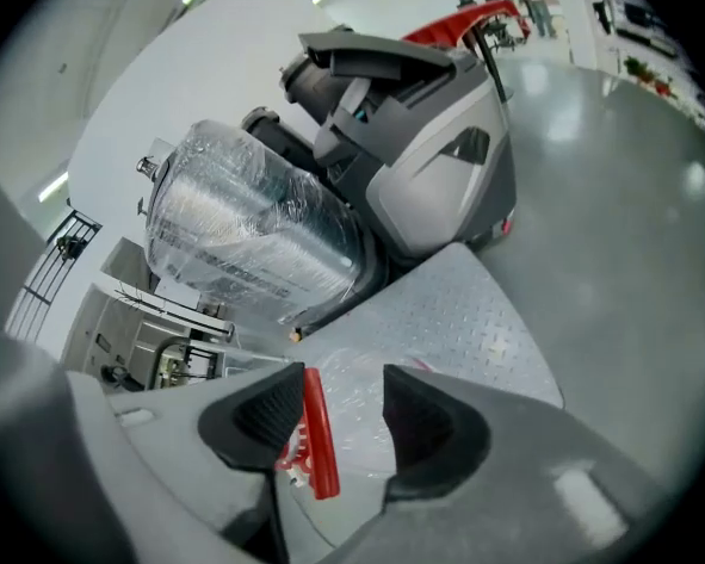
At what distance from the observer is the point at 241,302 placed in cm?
80.0

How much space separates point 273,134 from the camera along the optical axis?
0.882 metres

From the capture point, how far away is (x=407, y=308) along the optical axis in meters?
0.661

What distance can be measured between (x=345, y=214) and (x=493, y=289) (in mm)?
711

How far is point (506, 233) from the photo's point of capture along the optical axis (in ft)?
2.162

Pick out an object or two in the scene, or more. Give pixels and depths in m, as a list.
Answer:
- grey machine [437, 147]: 0.351 m

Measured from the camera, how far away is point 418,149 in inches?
13.94

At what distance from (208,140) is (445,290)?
0.932 metres

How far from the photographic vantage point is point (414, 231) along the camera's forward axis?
599mm

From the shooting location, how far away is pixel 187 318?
199.4 cm

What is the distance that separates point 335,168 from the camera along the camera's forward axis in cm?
45.1

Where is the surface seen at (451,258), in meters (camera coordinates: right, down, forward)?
(0.361, -0.084, 0.616)

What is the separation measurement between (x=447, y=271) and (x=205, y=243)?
2.808ft

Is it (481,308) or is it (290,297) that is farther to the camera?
(290,297)

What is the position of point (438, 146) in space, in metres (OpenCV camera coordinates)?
(0.210, -0.322, 0.349)

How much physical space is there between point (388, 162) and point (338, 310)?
0.682 m

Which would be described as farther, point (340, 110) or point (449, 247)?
point (449, 247)
